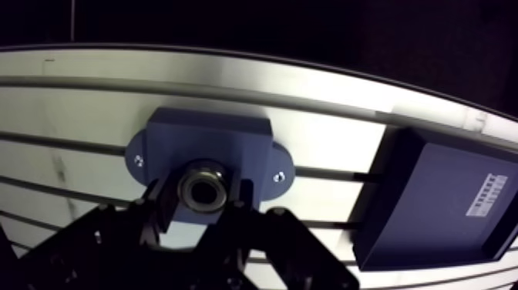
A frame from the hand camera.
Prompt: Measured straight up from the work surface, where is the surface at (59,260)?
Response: It's 11.6 centimetres up.

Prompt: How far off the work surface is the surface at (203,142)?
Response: Its height is 2.5 centimetres.

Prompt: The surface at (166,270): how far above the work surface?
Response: It's 12.0 centimetres up.

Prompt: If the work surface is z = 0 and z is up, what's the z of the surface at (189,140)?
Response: It's 2.5 centimetres up.

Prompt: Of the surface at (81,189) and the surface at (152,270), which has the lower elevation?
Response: It's the surface at (81,189).

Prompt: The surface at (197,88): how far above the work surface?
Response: Its height is 0.0 centimetres.

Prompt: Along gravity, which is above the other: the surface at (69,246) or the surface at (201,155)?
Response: It's the surface at (69,246).

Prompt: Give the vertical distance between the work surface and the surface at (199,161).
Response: It's 2.8 centimetres up.

